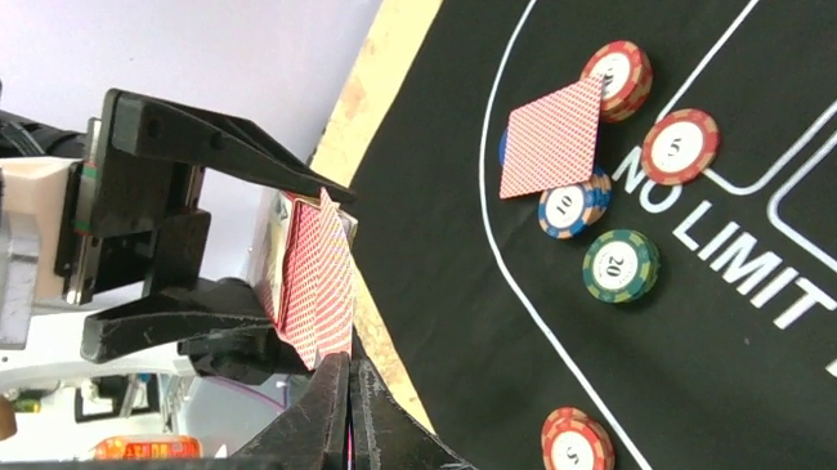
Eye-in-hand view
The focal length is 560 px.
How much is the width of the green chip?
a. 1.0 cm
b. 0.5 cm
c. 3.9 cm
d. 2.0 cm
c. 3.9 cm
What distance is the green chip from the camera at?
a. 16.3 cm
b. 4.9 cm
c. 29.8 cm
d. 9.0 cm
c. 29.8 cm
